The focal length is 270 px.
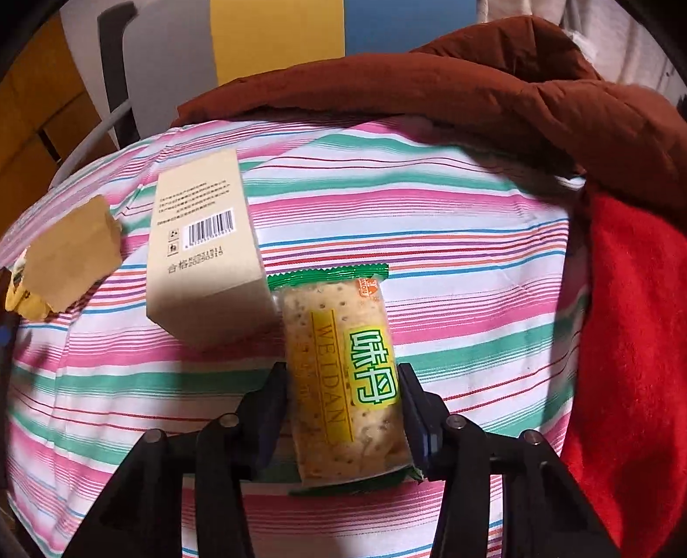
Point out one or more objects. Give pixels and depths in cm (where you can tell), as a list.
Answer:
- cream carton (203, 251): 9.7 cm
- cracker packet (343, 378): 10.0 cm
- tan sponge block (74, 256)

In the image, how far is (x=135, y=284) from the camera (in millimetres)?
142

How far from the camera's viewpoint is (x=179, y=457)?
54 mm

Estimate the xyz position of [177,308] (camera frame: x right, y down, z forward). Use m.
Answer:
(-0.063, 0.010, 0.087)

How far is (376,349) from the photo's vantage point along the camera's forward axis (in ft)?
0.35

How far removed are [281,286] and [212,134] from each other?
0.744ft

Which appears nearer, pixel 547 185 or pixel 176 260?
pixel 176 260

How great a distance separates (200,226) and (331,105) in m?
0.18

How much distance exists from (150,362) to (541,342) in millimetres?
227

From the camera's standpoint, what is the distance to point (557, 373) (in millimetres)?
115

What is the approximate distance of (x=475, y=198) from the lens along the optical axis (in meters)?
0.18

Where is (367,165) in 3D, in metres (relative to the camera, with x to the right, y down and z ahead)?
(0.019, -0.090, 0.198)

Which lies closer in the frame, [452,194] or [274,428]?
[274,428]

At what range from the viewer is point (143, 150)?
240 millimetres

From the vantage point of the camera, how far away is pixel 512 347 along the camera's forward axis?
124 millimetres

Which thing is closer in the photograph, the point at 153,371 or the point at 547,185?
the point at 153,371

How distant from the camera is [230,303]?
98mm

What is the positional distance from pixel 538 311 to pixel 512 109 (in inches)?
5.90
